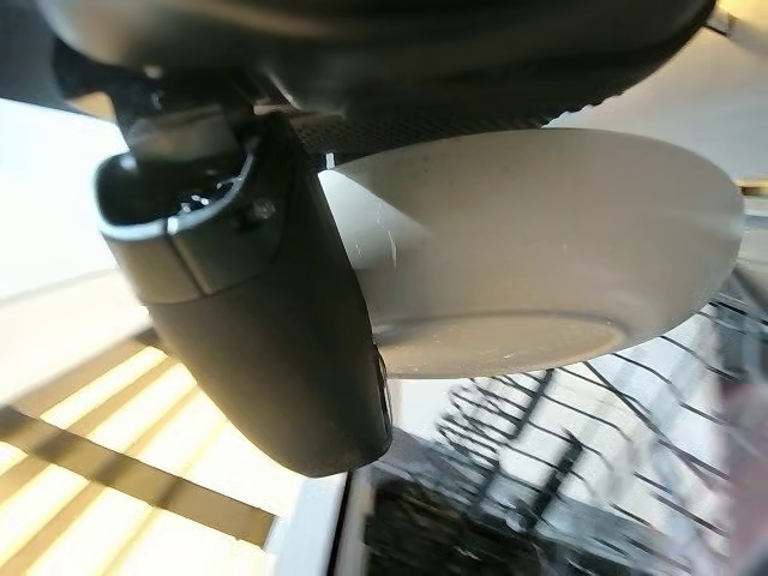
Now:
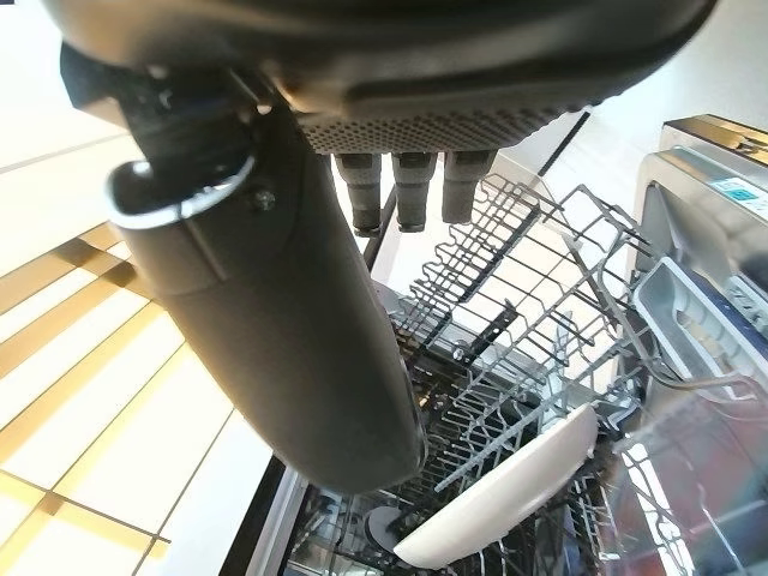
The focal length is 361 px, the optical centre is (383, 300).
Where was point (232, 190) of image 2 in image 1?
moved
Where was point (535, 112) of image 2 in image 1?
on the gripper
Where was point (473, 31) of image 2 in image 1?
on the gripper
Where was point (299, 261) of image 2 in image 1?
on the gripper
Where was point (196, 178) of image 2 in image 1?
on the gripper
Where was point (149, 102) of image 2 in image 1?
on the gripper
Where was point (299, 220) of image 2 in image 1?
on the gripper
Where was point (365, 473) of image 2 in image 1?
on the gripper
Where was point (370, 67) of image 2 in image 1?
on the gripper
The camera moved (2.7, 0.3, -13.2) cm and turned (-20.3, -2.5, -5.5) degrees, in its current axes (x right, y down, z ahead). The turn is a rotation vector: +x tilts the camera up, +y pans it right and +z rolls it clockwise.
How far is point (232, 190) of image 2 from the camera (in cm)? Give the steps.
In image 1: it moved, so can't triangulate
Depth: about 5.2 cm
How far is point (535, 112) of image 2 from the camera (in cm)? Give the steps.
In image 1: it moves with the camera, so can't triangulate
Depth: about 6.5 cm
